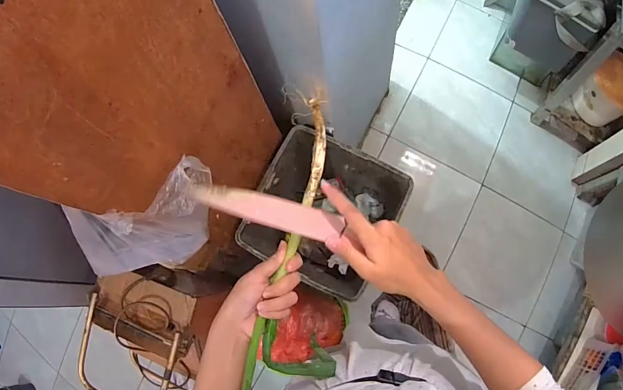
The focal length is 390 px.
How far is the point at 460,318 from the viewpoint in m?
0.366

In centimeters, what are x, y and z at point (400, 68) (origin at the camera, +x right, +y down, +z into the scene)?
(36.1, -51.2, 147.9)

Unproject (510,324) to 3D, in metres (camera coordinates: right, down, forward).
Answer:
(0.721, 0.463, 1.207)

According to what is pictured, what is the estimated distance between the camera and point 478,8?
1513 mm

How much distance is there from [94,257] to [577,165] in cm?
162.9

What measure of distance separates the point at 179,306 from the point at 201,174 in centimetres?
35.7

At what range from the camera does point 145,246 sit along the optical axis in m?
0.505

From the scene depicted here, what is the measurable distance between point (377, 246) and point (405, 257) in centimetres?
3.2

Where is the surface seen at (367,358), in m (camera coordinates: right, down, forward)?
(0.068, 0.197, 0.435)

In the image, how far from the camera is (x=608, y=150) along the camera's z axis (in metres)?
1.103

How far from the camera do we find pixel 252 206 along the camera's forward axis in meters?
0.398

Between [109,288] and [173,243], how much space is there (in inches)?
15.68

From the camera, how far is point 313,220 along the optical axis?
1.377 feet

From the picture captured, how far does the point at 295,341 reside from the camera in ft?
2.890

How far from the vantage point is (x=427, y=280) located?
1.260 feet

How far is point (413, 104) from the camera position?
1430mm

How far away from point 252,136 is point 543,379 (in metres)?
0.651

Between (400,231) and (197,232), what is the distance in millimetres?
287
